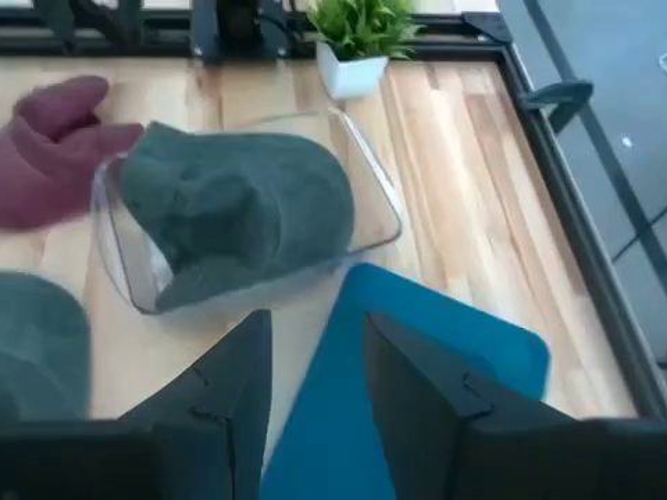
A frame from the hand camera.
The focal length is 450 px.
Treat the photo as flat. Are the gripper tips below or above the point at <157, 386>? above
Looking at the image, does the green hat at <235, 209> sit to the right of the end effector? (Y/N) N
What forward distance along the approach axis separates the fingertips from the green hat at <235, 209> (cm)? 26.5 cm
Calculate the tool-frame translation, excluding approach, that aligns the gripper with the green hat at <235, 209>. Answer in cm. left by 4.8 cm / down by 4.1 cm
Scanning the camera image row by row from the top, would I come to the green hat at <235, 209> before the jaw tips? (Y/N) Y
